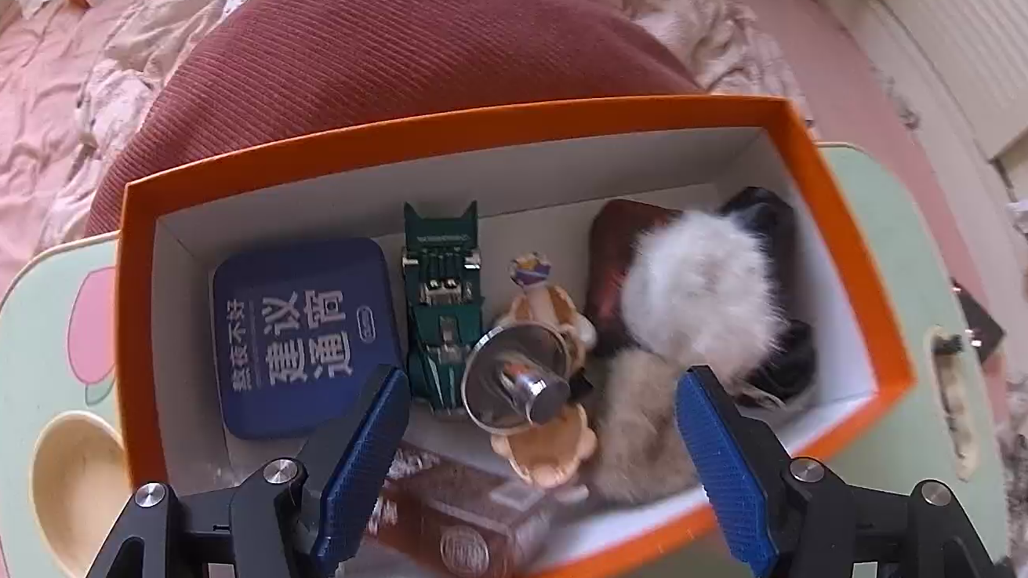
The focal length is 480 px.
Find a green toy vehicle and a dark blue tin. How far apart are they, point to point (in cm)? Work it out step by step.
Green toy vehicle: at (442, 306), depth ≈ 15.7 cm
Dark blue tin: at (303, 337), depth ≈ 14.7 cm
Offset across the image ≈ 4.8 cm
Depth offset = 15.7 - 14.7 = 1.0 cm
Distance = sqrt(offset across the image^2 + depth offset^2) = sqrt(4.8^2 + 1.0^2) = 4.9 cm
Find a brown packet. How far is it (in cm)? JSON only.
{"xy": [464, 525], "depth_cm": 10.3}
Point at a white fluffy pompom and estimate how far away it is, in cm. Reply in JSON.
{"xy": [699, 298], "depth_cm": 13.7}
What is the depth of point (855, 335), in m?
0.154
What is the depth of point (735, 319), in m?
0.138
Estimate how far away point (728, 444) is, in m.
0.081
